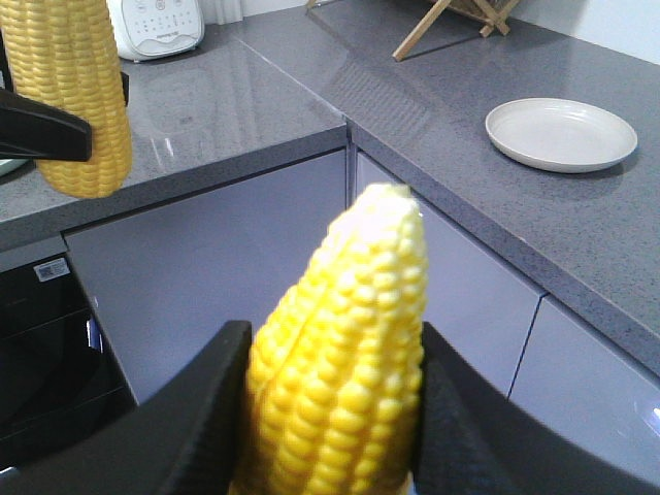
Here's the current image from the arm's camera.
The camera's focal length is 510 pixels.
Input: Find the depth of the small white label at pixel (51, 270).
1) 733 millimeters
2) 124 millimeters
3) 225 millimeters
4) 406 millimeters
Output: 1
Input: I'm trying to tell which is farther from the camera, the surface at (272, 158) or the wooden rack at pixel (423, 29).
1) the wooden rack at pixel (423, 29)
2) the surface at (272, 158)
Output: 1
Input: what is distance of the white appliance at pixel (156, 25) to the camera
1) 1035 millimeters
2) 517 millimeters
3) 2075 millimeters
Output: 1
